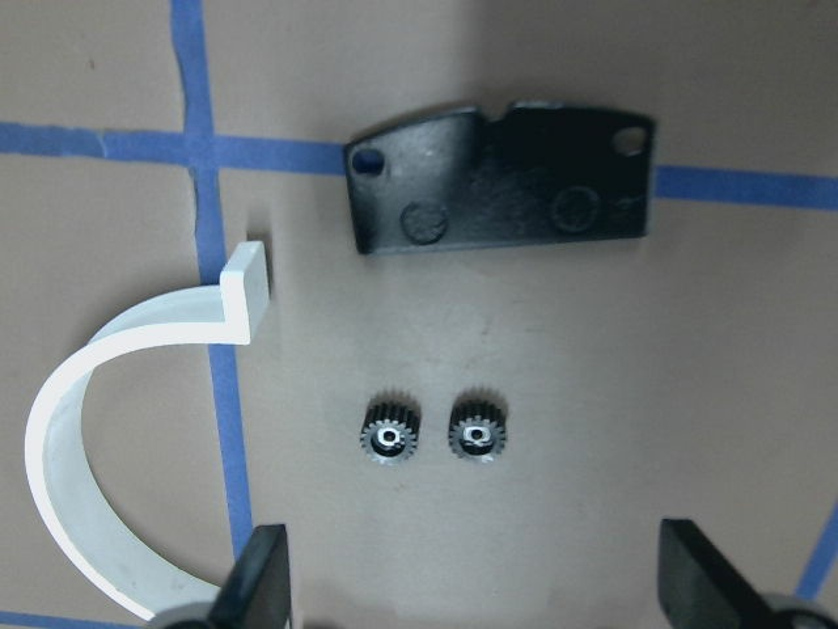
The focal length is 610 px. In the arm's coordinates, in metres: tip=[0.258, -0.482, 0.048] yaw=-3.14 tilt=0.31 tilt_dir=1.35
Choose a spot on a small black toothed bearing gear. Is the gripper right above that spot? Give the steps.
Small black toothed bearing gear: pixel (390, 425)
Spot straight below the gripper: (470, 403)
Gap right in the picture ≈ -0.028 m
Gap up in the picture ≈ -0.006 m
Picture right, in the arm's axes = (cos(yaw), sin(yaw)) = (cos(-3.14), sin(-3.14)) = (-1.000, -0.002)
Picture up, in the arm's axes = (-sin(yaw), cos(yaw)) = (0.002, -1.000)
Move = gap right × picture right + gap up × picture up = -0.028 × (-1.000, -0.002) + (-0.006) × (0.002, -1.000) = (0.028, 0.006) m
Goal = tip + move = (0.258, -0.482) + (0.028, 0.006) = (0.286, -0.476) m
Length of the move = √(0.028² + 0.006²) = 0.029 m
Lined up (within 0.02 m)? 0.029 ≥ 0.02, so no
